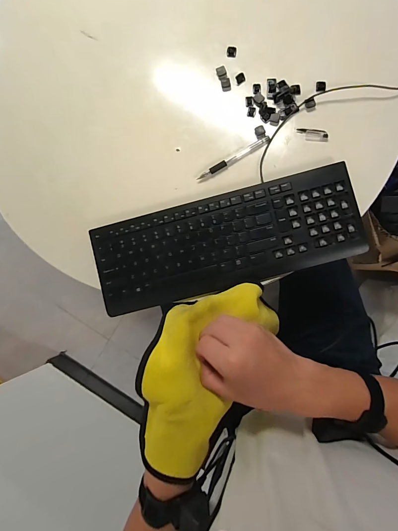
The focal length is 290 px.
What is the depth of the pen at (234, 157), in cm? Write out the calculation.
Edge pixels: (197, 180), (269, 138)
True span parallel to the image plane ≈ 13.7 cm
Span in the image = √((269 − 197)² + (180 − 138)²) = 83 px
Distance from the camera = focal length × true span / span in the image = 290 × 13.7 / 83 = 47.9 cm
